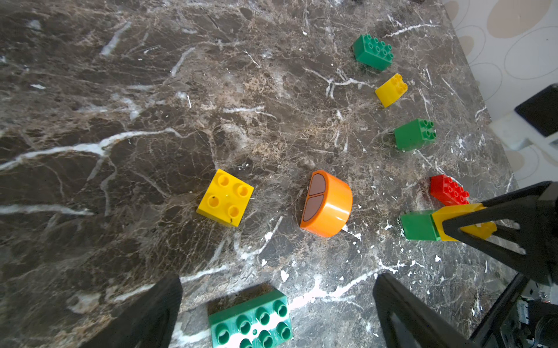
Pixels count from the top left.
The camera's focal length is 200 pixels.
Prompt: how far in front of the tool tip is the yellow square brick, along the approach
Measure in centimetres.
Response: 6.0 cm.

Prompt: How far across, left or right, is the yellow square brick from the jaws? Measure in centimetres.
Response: Left: 3.8 cm.

